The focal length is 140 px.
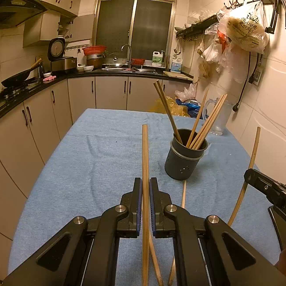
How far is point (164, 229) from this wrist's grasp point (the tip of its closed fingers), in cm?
6.9

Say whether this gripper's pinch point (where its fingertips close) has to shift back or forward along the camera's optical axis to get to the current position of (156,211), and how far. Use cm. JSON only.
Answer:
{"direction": "back", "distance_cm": 5.7}

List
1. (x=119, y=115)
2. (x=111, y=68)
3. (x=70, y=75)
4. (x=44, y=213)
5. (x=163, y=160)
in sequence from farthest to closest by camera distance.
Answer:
(x=111, y=68) → (x=70, y=75) → (x=119, y=115) → (x=163, y=160) → (x=44, y=213)

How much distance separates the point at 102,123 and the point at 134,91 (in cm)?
104.7

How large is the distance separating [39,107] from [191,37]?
1763mm

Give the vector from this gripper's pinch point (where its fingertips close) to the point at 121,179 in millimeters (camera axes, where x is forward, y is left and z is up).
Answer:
(169, 53, -44)

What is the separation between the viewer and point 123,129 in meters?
0.473

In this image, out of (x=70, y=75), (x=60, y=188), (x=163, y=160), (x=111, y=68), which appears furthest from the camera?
(x=111, y=68)

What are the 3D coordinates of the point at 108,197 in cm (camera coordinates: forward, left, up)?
(25.4, 7.2, -11.1)

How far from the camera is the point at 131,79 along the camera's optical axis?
1333 millimetres

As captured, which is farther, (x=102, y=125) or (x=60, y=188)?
(x=102, y=125)

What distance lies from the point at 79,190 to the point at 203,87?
4.094 ft

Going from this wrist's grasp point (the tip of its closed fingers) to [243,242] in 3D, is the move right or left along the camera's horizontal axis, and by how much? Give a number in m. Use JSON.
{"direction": "right", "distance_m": 0.048}

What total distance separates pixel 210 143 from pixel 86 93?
1415mm

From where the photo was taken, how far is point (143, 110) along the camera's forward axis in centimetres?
155.1

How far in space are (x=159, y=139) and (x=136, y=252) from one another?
344mm

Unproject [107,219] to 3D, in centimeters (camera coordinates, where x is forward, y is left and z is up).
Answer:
(6.7, 2.1, -4.3)

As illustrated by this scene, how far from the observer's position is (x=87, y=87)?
53.13 inches

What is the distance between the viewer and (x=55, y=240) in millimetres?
44

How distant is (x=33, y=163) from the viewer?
83.9cm

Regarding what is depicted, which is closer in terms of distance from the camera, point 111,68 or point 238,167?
point 238,167

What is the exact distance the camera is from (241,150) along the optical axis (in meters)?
0.454

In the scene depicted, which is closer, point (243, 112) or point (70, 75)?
point (243, 112)

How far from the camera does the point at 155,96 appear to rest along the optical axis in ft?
4.749

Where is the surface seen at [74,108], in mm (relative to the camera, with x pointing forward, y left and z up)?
(1491, 856, 428)

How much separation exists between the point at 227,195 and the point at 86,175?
1.157 ft

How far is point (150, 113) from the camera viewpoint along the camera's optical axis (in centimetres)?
60.5
